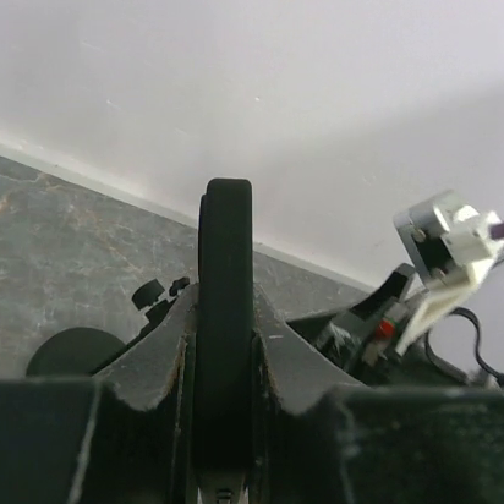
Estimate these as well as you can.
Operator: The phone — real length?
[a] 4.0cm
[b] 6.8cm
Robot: b
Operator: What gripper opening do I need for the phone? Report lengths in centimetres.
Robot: 1.2cm
